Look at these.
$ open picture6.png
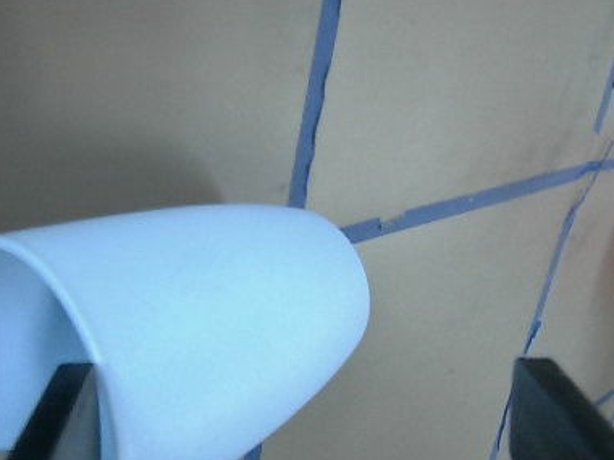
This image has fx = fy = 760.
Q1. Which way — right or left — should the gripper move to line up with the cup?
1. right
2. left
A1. 2

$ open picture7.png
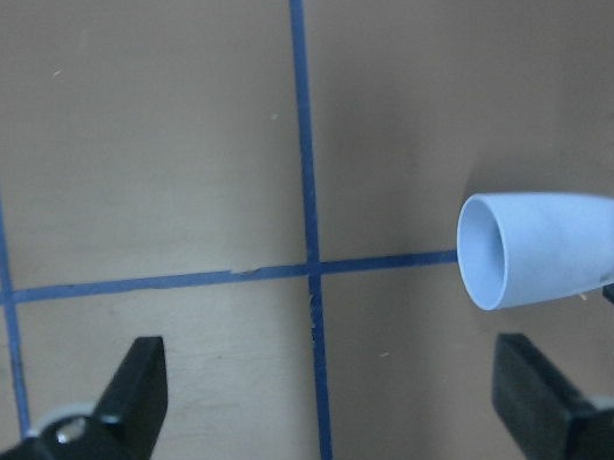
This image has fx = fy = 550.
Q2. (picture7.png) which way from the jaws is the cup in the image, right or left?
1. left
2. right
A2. 2

